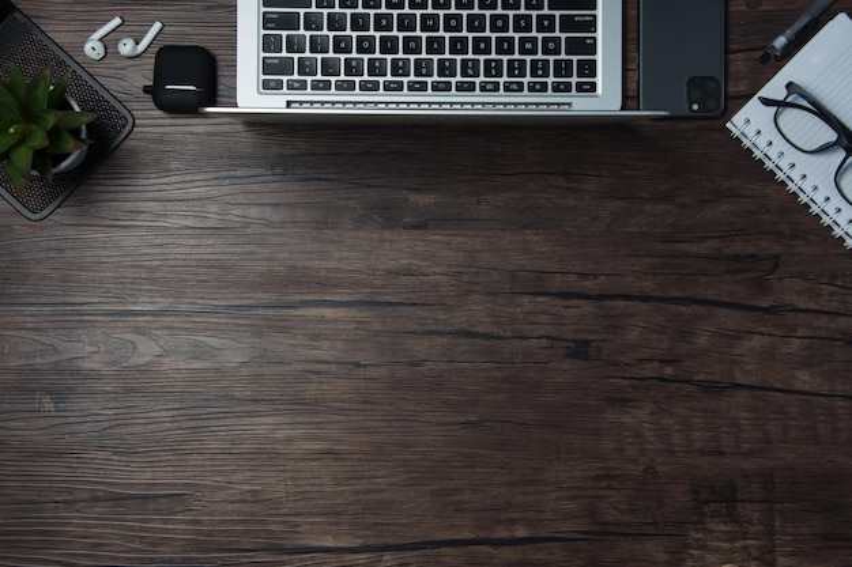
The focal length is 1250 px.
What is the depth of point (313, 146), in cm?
105.3
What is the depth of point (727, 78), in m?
1.05
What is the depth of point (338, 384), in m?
1.05
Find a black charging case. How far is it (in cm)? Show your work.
Pixel: (183, 79)
Endpoints: (168, 112), (198, 46)
Size in pixels = √((198 − 168)² + (112 − 46)²) = 72 px
Real size ≈ 5.9 cm
Depth = focal length × real size / size in pixels = 1250 × 5.9 / 72 = 102.4 cm
